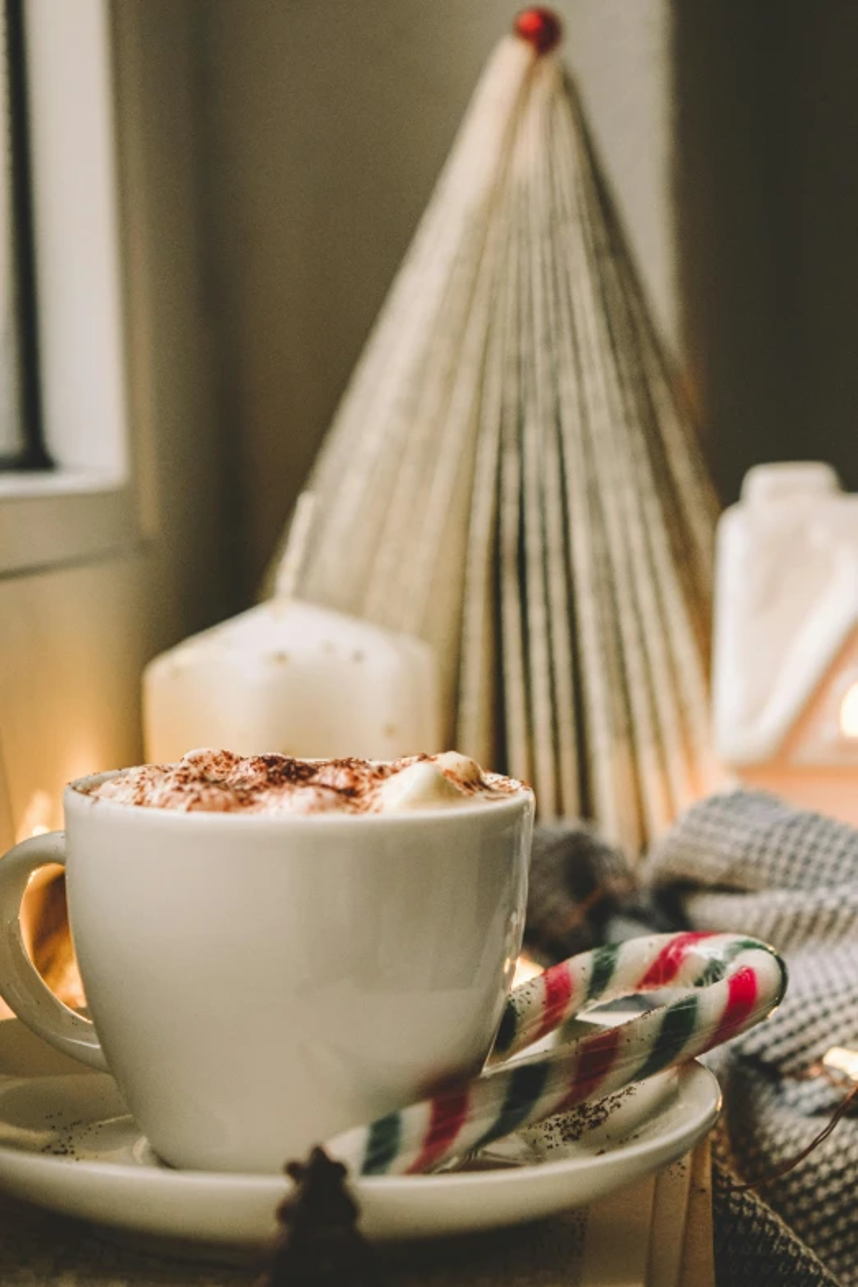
The estimate for the length of the paper book christmas tree at [530, 470] is 24.8 cm.
The physical width of the paper book christmas tree at [530, 470] comes out to 11.9 cm.
By my estimate, the hot chocolate at [306, 783] is 37.4 cm from the camera.
